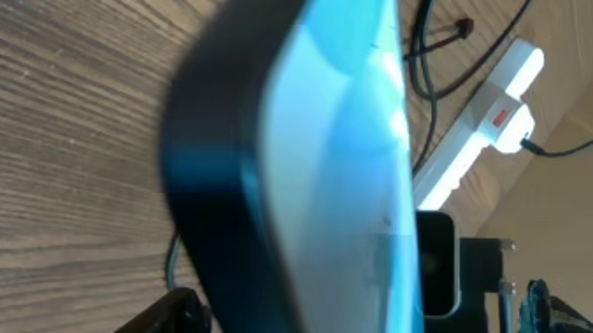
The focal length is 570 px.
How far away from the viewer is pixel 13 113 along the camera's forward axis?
23.2cm

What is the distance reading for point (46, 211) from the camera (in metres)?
0.27

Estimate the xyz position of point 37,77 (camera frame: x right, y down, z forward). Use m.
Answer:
(-0.098, -0.034, 0.228)

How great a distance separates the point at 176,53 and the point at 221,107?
0.23m

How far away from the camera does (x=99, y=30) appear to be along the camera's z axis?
0.763 feet

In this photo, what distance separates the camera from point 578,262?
0.83 m

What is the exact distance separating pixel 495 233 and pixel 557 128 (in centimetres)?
19.8

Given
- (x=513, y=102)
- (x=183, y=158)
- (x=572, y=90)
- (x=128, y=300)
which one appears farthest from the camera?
(x=572, y=90)

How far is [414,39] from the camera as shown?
0.40m

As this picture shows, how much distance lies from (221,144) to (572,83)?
85.1 cm

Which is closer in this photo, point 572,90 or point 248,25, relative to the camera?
point 248,25

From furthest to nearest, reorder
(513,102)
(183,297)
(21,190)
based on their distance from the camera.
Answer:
(513,102)
(21,190)
(183,297)

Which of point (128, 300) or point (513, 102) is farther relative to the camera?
point (513, 102)

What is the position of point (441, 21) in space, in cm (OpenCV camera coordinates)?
(10.9, -10.9, 41.3)

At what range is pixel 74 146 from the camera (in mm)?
261

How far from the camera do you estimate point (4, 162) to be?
24.3cm

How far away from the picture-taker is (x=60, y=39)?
8.83 inches

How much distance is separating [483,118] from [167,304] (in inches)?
19.22

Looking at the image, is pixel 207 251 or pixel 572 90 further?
pixel 572 90

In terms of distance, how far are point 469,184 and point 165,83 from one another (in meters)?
0.53

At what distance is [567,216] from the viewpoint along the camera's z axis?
852 mm

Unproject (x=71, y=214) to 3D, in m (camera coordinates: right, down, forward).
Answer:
(-0.104, 0.022, 0.285)

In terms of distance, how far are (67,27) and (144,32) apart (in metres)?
0.03
